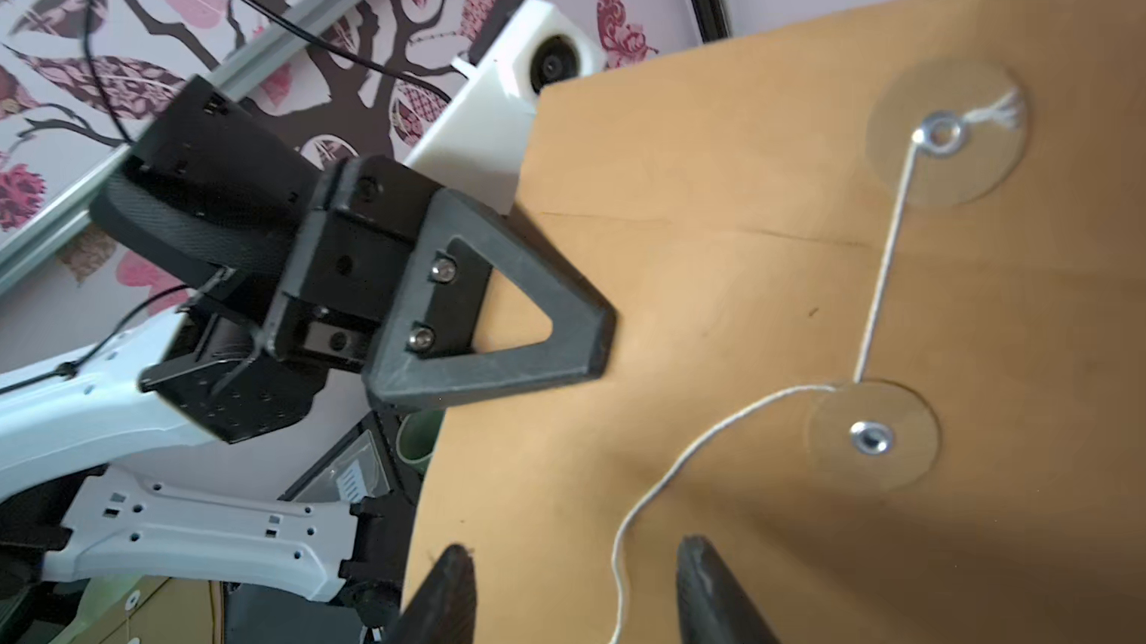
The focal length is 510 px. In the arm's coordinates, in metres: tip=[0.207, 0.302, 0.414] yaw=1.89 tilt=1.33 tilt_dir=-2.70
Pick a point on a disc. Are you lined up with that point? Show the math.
Disc: pixel (874, 436)
Going straight down, the gripper lands at: (629, 617)
Gap right in the picture ≈ 0.057 m
Gap up in the picture ≈ 0.013 m
Picture right, in the arm's axes = (cos(yaw), sin(yaw)) = (cos(1.89), sin(1.89)) = (-0.314, 0.949)
Picture up, in the arm's axes = (-sin(yaw), cos(yaw)) = (-0.949, -0.314)
Move = gap right * picture right + gap up * picture up = 0.057 * (-0.314, 0.949) + 0.013 * (-0.949, -0.314) = (-0.030, 0.050) m
Goal = tip + move = (0.207, 0.302) + (-0.030, 0.050) = (0.177, 0.352) m
Distance to move = sqrt((-0.030)^2 + 0.050^2) = 0.058 m
Lined up (within 0.02 m)? 0.058 >= 0.02, so no
